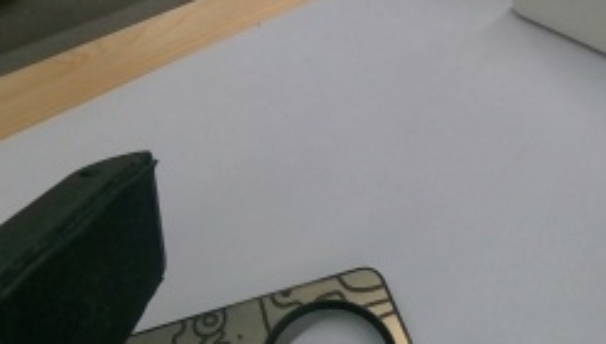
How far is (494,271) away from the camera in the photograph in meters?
0.25

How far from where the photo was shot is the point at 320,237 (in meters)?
0.28

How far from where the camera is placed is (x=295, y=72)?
368mm

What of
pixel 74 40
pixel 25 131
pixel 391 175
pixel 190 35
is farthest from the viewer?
pixel 74 40

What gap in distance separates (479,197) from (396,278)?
70 mm

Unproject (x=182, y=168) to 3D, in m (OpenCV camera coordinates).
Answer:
(-0.067, -0.003, 0.313)

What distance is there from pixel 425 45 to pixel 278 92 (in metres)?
0.12

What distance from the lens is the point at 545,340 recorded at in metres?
0.23

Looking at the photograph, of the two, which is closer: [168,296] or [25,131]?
[168,296]

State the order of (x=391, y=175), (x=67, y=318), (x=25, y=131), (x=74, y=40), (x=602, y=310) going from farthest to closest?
(x=74, y=40)
(x=25, y=131)
(x=391, y=175)
(x=602, y=310)
(x=67, y=318)

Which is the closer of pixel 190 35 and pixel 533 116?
pixel 533 116

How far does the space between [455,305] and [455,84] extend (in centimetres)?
16.4

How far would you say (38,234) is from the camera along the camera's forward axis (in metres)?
0.07

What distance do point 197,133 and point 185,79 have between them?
56 mm

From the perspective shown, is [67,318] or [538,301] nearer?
[67,318]

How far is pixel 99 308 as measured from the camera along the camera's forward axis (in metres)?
0.08

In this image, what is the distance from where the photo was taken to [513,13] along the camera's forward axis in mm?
405

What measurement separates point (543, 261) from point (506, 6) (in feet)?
0.80

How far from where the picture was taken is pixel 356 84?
1.166 feet

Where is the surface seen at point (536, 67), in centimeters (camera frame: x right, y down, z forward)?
(16.5, -7.4, 35.7)

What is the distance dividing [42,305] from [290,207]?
224mm

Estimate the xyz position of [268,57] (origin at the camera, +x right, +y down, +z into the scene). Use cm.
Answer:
(-2.3, -8.1, 38.0)

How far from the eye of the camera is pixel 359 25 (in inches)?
15.87
